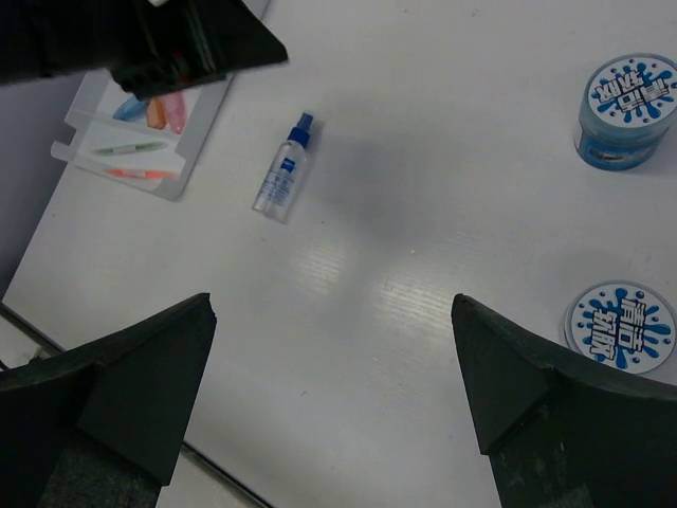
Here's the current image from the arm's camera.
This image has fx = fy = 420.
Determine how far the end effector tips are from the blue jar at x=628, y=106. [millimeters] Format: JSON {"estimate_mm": 286}
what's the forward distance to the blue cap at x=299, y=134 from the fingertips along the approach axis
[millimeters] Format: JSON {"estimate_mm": 324}
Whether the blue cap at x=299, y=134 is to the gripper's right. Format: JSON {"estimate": false}
